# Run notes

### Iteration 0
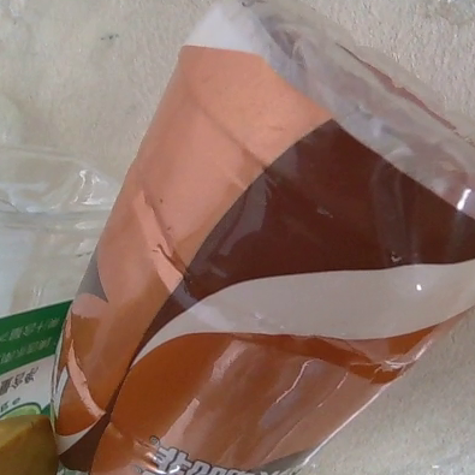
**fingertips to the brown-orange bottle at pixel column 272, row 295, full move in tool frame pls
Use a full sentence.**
For the jaws to reach the brown-orange bottle at pixel column 272, row 295, they need to travel 0.0 centimetres to the left, 4.4 centimetres up and 2.0 centimetres back.


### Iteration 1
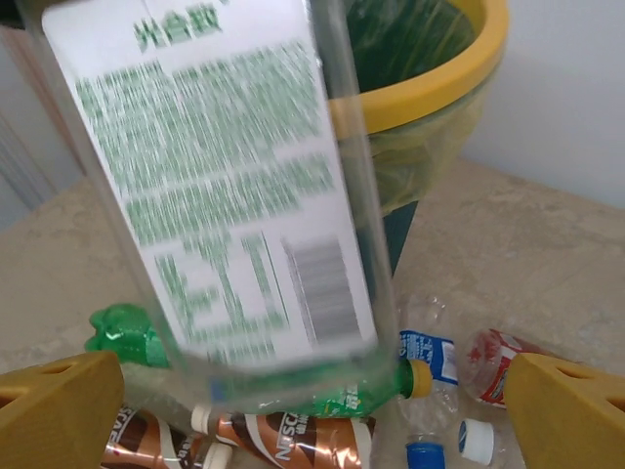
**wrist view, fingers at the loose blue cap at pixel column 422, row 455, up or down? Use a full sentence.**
Aiming the end effector at the loose blue cap at pixel column 422, row 455 requires, in the camera image, a move down.

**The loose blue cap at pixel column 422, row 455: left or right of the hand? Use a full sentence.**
Relative to the gripper, the loose blue cap at pixel column 422, row 455 is on the right.

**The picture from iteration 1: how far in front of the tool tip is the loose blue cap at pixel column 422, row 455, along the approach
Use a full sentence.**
The forward distance from the fingertips along the approach axis to the loose blue cap at pixel column 422, row 455 is 13.0 centimetres.

